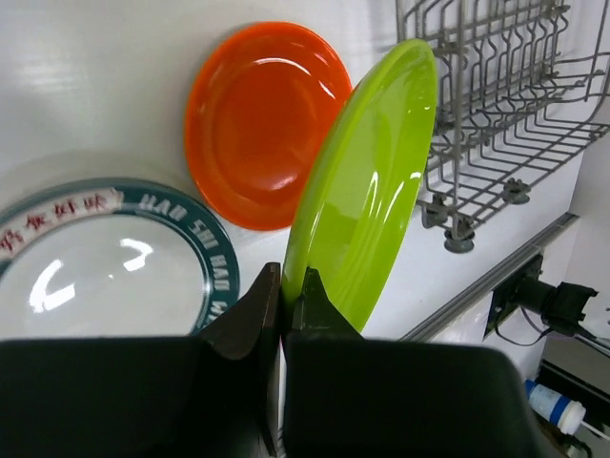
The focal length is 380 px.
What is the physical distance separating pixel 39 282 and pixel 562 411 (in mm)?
1178

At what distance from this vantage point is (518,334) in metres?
0.881

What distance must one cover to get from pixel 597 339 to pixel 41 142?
772 millimetres

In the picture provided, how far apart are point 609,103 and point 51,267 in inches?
38.20

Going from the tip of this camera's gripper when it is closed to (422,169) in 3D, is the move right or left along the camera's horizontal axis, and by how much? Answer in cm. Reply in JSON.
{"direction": "right", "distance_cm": 7.5}

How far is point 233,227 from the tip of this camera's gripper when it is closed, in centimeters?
16.6

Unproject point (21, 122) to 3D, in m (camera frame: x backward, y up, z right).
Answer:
(-0.201, 0.060, -0.154)

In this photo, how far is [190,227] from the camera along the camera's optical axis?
265 mm

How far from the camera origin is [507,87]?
48.2 centimetres

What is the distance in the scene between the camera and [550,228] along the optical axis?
0.800 meters

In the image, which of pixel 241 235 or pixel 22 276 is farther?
pixel 241 235

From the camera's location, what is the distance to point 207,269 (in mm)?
288

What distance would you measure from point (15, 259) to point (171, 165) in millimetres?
106

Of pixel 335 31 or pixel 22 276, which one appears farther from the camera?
pixel 335 31

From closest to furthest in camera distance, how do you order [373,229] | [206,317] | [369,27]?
[373,229] < [206,317] < [369,27]

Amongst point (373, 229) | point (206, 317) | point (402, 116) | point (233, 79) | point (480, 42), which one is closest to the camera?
point (402, 116)

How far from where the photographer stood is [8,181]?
205 millimetres

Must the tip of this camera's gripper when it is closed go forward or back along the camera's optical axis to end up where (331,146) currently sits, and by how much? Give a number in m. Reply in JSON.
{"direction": "back", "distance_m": 0.042}

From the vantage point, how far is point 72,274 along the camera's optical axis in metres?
0.242

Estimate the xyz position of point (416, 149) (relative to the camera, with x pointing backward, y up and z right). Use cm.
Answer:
(-20.9, 4.7, 6.3)

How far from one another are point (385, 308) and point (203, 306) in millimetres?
271

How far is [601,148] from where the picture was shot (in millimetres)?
782

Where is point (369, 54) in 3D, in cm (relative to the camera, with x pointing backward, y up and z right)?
(-33.3, 15.9, 5.7)

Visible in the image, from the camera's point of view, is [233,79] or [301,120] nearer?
[233,79]

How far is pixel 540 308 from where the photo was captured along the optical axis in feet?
2.282

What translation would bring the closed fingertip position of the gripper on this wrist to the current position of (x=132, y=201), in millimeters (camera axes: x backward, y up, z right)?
(-84, 36, -102)

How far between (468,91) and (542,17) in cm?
16.9
